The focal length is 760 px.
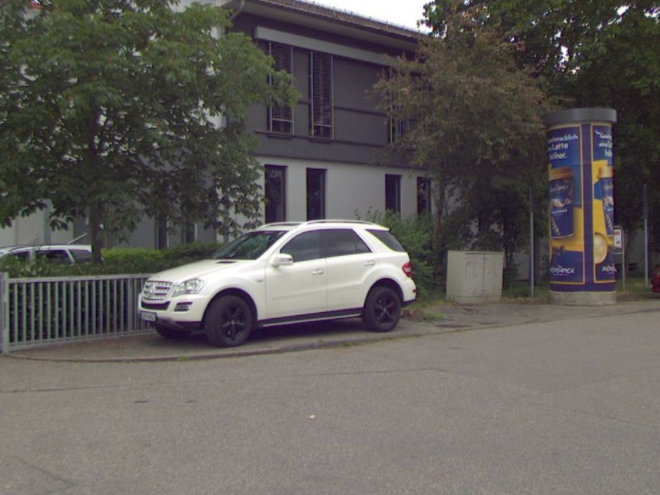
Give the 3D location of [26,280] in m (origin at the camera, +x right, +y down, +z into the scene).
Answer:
(-4.61, 0.47, 11.52)

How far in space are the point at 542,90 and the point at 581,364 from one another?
9.26 meters

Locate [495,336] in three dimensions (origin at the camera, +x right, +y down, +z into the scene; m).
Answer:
(2.55, 1.31, 11.85)

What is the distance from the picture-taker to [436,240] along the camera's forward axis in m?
19.3

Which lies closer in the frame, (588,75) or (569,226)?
(569,226)

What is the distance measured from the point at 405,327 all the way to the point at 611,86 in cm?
1076

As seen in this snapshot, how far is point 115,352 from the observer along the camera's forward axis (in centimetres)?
1049

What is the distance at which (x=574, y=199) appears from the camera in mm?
16666

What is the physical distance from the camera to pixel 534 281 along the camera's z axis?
78.2 ft

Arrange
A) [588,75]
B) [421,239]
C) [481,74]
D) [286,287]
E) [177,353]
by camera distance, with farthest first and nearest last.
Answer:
1. [588,75]
2. [421,239]
3. [481,74]
4. [286,287]
5. [177,353]

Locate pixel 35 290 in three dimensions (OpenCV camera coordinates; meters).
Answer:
(-4.60, 0.65, 11.83)

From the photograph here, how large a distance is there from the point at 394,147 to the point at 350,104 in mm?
2200

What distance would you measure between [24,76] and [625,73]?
52.4 feet

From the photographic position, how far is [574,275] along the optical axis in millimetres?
16733

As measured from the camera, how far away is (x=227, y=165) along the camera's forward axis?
14576mm

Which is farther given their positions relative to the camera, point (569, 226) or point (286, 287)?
point (569, 226)

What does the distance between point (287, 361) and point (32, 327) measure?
5086mm

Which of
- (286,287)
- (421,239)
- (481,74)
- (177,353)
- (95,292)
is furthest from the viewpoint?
(421,239)

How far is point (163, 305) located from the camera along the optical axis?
10.9 metres

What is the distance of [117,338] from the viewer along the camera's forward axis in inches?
475

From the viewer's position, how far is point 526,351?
10053mm

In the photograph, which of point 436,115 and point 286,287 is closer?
point 286,287

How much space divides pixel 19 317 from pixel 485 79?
404 inches
